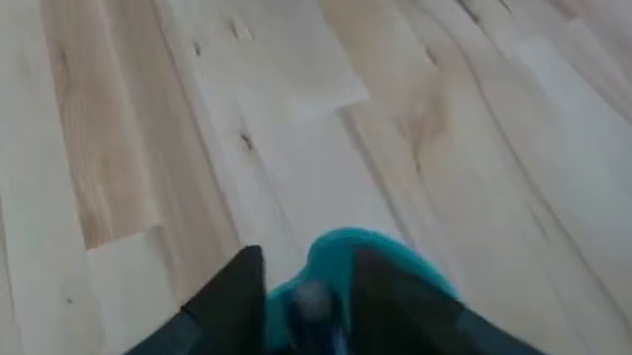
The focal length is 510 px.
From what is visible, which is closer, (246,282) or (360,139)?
(246,282)

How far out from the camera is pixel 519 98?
11.24 inches

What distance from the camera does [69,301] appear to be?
0.24 metres

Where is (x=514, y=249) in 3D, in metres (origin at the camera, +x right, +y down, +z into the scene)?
(0.093, 0.034, 0.249)

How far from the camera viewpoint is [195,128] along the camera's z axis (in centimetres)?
28.5

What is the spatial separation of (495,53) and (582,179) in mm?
85

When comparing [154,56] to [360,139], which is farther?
[154,56]

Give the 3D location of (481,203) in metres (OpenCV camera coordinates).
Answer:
(0.081, 0.013, 0.260)

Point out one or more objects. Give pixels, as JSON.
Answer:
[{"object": "battery", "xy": [318, 354]}]

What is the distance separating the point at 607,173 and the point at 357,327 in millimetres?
219

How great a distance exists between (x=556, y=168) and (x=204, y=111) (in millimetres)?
190

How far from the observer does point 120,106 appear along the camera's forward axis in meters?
0.29

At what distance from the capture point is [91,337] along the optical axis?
0.771ft

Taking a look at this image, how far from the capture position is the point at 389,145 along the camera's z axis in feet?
0.91

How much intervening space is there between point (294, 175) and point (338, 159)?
2.5cm

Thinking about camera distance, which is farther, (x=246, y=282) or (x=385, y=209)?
(x=385, y=209)

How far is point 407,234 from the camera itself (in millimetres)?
254

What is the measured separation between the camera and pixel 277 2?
1.066 feet
